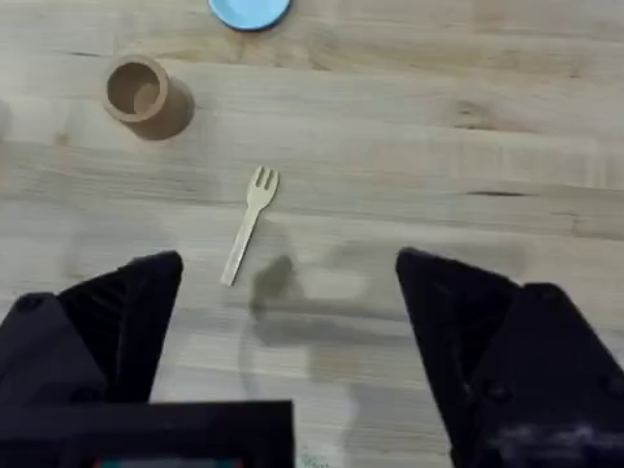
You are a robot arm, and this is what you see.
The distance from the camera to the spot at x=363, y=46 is 44.5 centimeters.
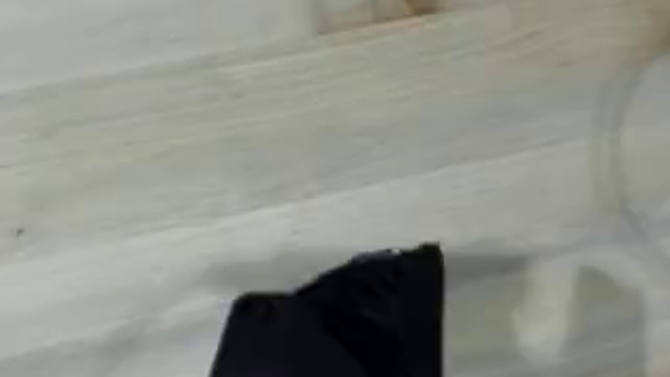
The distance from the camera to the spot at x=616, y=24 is 44.8 centimeters.
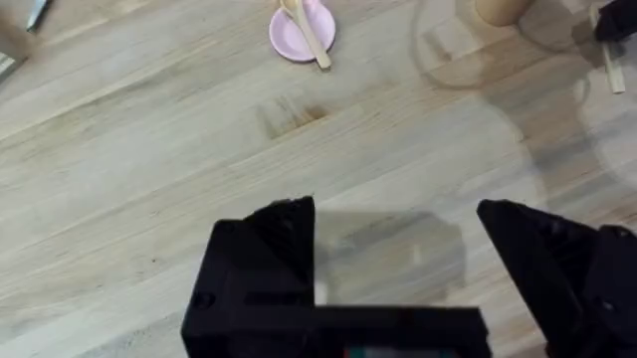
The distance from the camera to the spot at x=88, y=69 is 45.2 centimeters.
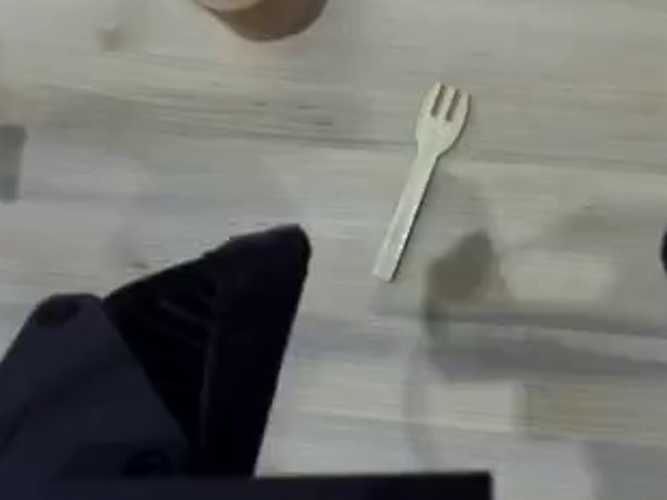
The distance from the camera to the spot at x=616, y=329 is 40.7 centimeters.
